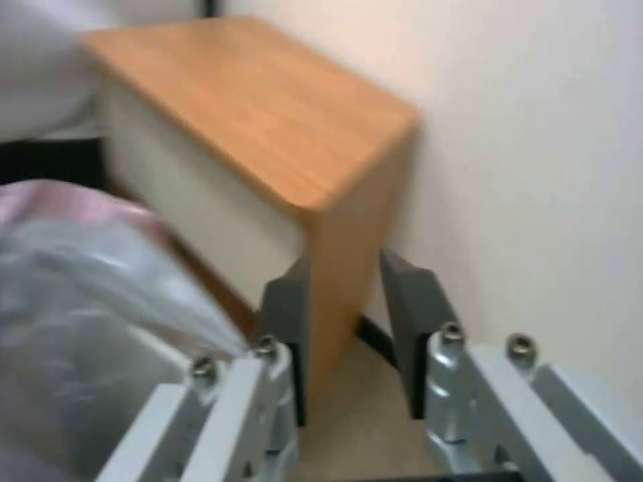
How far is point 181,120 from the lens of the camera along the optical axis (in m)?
0.359

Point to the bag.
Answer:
(80,267)

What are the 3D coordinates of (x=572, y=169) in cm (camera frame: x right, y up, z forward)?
(34.9, 7.3, 45.5)

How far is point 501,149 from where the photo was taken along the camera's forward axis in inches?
19.64

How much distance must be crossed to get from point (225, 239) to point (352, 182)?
0.175m

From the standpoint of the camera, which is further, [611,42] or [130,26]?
[130,26]

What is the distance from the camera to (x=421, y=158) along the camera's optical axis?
0.575 metres

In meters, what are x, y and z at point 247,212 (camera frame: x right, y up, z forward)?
(-0.086, 0.023, 0.374)

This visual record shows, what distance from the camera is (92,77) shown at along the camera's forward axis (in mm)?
502

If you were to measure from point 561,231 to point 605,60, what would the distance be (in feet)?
0.587

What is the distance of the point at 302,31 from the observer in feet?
2.047

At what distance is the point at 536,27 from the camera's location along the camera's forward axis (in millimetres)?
428

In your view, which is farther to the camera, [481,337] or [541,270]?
[481,337]

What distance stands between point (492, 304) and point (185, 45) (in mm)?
607

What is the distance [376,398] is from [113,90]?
2.091 feet

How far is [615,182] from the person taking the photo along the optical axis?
43.3 cm

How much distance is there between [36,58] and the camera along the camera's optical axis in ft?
1.439

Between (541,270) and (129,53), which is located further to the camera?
(541,270)
